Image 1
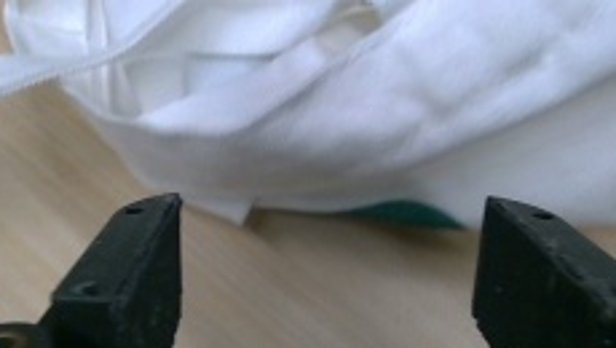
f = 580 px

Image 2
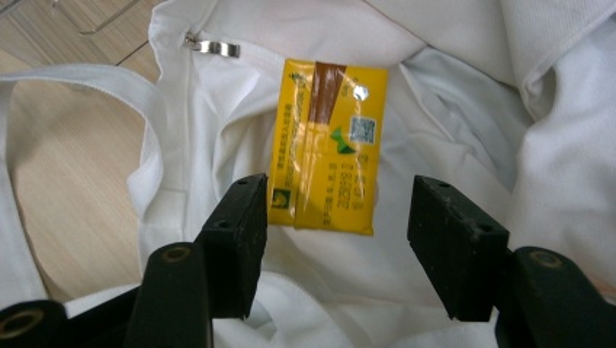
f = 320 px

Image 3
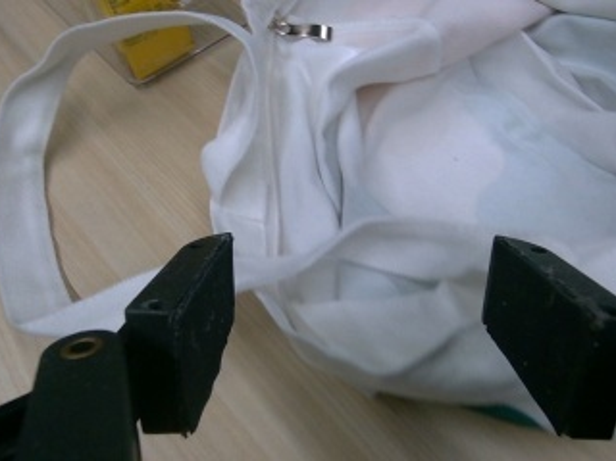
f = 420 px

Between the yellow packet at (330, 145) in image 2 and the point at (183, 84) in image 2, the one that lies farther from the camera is the point at (183, 84) in image 2.
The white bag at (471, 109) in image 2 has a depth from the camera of 215 millimetres.
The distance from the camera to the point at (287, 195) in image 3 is 191 millimetres.
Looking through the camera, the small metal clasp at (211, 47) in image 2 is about 210 millimetres away.
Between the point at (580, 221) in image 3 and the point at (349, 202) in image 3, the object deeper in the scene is the point at (580, 221) in image 3.
